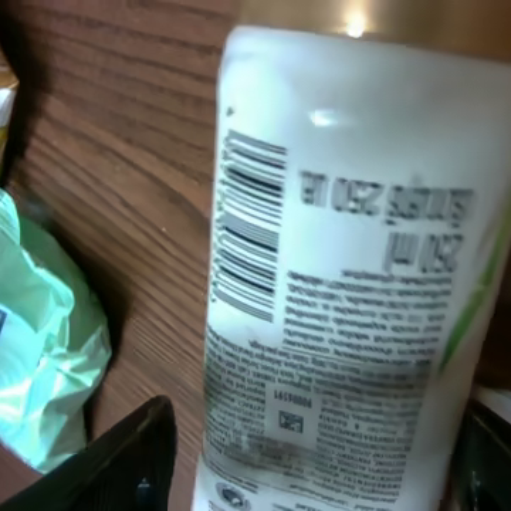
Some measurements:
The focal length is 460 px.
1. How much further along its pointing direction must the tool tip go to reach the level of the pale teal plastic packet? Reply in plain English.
About 2.2 inches, forward only.
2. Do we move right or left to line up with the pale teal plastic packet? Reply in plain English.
Left, judging by the image.
